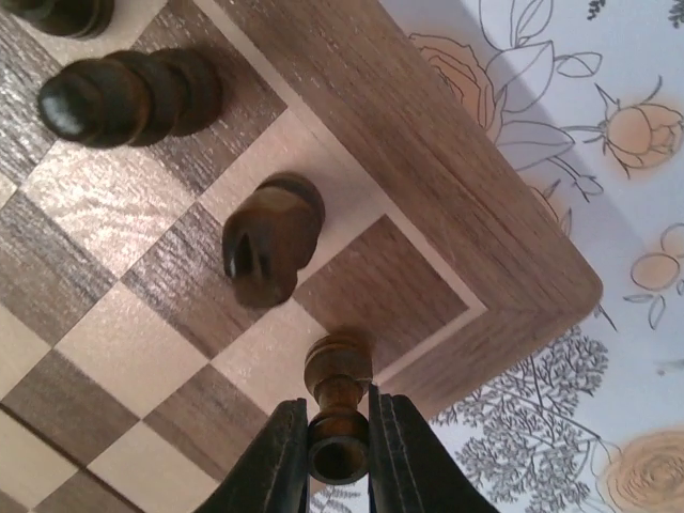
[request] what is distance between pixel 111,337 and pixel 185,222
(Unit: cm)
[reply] 3.9
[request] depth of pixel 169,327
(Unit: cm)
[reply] 11.6
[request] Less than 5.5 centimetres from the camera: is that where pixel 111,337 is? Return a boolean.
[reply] False
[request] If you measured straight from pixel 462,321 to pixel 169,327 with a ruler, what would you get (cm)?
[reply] 7.3
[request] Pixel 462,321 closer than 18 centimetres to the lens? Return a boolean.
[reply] True
